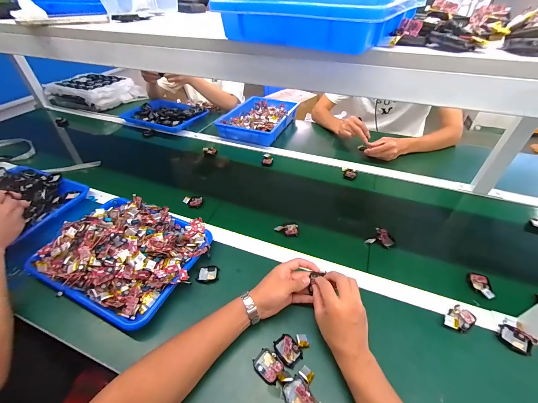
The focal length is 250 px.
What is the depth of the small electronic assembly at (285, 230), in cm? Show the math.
Endpoints: (273, 229), (298, 229)
Real span ≈ 6.4 cm
Span in pixels = 298 - 273 = 25 px
Distance = focal length · real span / span in pixels = 250 · 6.4 / 25 = 64.0 cm
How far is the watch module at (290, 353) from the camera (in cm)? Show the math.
Endpoints: (278, 338), (298, 361)
Real span ≈ 5.3 cm
Span in pixels = √((298 - 278)² + (361 - 338)²) = 30 px
Distance = focal length · real span / span in pixels = 250 · 5.3 / 30 = 44.2 cm
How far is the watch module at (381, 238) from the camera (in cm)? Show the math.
Endpoints: (367, 238), (395, 244)
Real span ≈ 7.1 cm
Span in pixels = √((395 - 367)² + (244 - 238)²) = 29 px
Distance = focal length · real span / span in pixels = 250 · 7.1 / 29 = 61.2 cm
